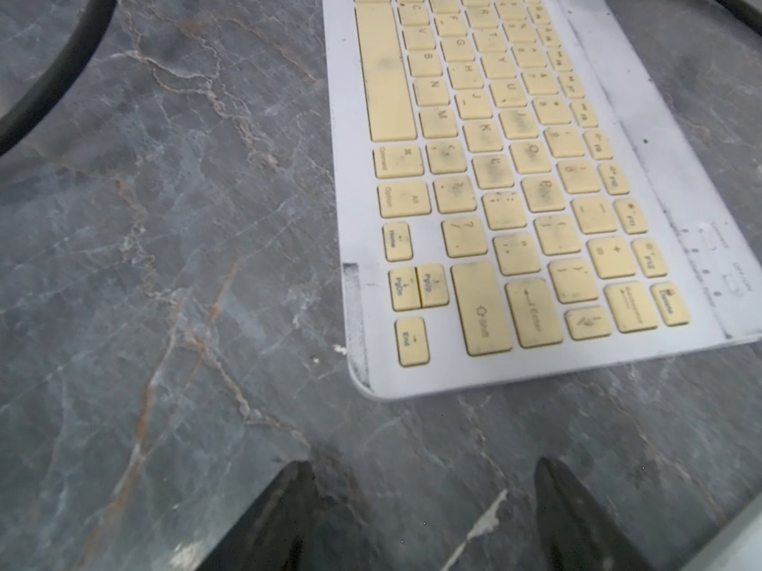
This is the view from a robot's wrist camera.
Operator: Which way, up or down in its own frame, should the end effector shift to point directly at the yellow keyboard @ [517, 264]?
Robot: up
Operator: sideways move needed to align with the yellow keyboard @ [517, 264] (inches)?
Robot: 1.3 inches right
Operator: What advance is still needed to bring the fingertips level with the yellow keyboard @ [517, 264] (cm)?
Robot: 5.6 centimetres
